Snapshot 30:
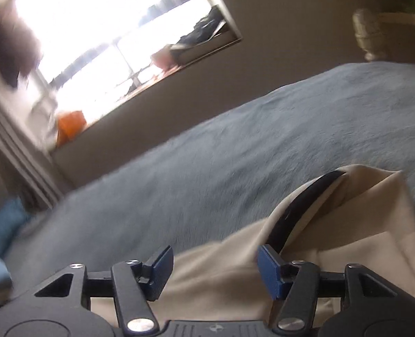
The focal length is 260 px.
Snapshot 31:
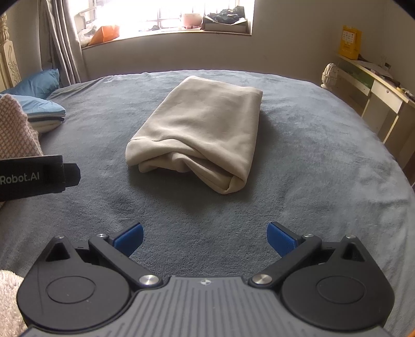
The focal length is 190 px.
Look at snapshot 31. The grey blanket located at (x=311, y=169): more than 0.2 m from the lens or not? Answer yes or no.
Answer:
Yes
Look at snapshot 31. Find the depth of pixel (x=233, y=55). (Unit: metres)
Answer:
Roughly 1.208 m.
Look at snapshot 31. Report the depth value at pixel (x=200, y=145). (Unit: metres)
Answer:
I'd say 0.314 m.
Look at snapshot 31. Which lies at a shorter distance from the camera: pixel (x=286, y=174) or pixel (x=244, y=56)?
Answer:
Pixel (x=286, y=174) is nearer the lens.
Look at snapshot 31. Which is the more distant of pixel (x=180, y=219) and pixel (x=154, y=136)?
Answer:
It would be pixel (x=154, y=136).
